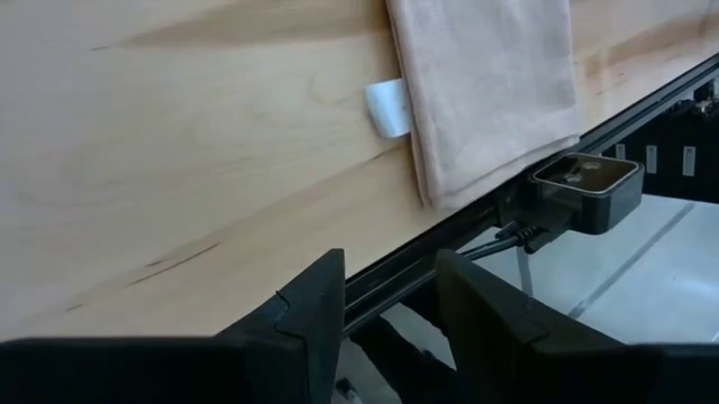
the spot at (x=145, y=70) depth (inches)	4.8
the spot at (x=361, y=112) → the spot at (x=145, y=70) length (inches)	3.4
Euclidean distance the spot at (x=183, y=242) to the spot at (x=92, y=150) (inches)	1.7
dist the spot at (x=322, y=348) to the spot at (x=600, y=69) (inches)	11.1
